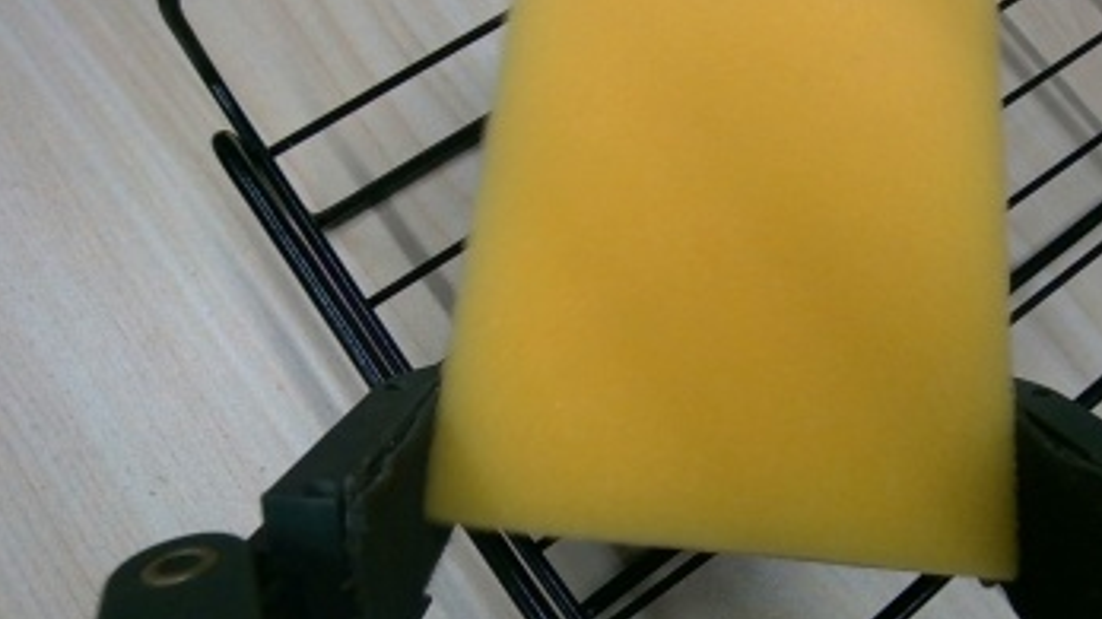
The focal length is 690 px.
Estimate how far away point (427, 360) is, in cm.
15.7
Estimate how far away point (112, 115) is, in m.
0.163
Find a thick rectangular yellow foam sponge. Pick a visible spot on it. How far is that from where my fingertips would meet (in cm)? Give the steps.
Where the fingertips would meet: at (698, 404), depth ≈ 11.2 cm
Thick rectangular yellow foam sponge: at (725, 372), depth ≈ 7.7 cm
Ahead = object depth − fingertip depth = 7.7 − 11.2 = -3.5 cm
Right of the fingertips ≈ 0.0 cm
Down from the fingertips ≈ -0.6 cm
Total distance = √(ahead² + right² + down²) = √((-3.5)² + 0.0² + (-0.6)²) = 3.6 cm
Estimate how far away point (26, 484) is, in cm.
14.4
